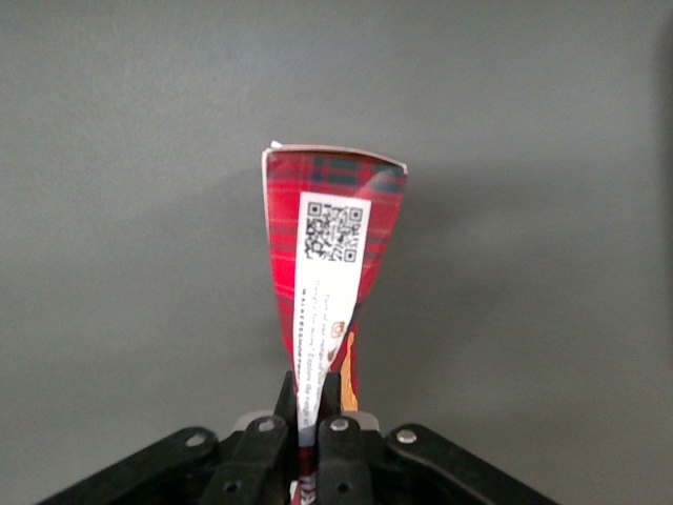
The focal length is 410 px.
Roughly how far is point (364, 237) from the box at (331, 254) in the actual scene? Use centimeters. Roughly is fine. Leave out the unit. 1
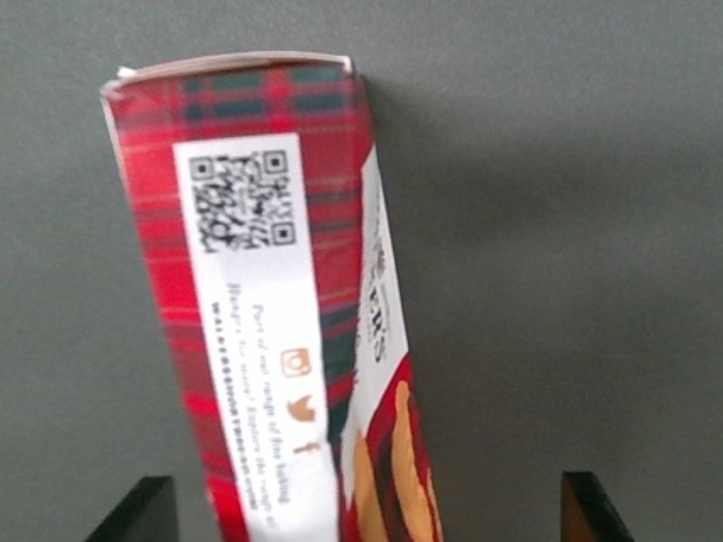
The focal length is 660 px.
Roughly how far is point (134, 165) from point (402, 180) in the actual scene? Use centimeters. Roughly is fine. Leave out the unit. 12
